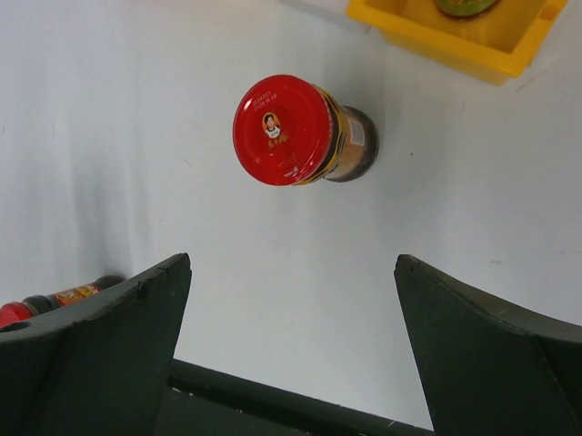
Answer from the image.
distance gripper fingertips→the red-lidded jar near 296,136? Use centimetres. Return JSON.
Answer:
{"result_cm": 8.6}
